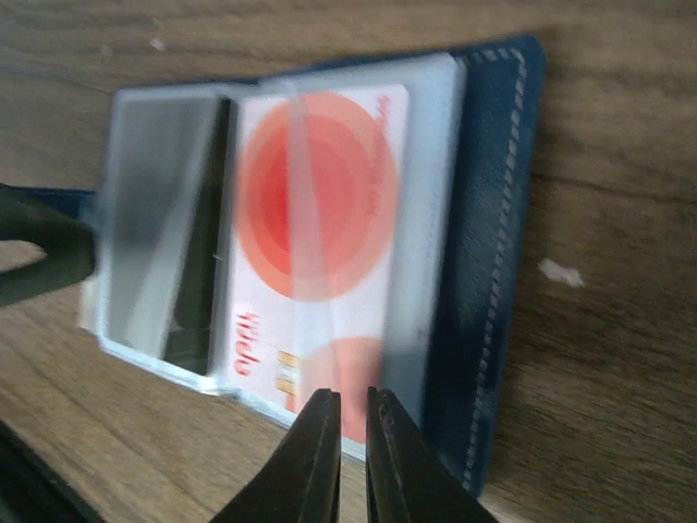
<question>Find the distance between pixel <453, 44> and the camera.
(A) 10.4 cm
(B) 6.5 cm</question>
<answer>A</answer>
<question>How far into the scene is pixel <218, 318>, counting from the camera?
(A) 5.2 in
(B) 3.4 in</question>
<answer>A</answer>
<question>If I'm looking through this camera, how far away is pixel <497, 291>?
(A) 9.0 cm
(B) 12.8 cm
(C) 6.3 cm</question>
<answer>A</answer>
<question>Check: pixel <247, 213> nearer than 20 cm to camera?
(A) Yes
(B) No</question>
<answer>A</answer>
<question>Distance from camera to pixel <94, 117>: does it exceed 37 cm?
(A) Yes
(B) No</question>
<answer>B</answer>
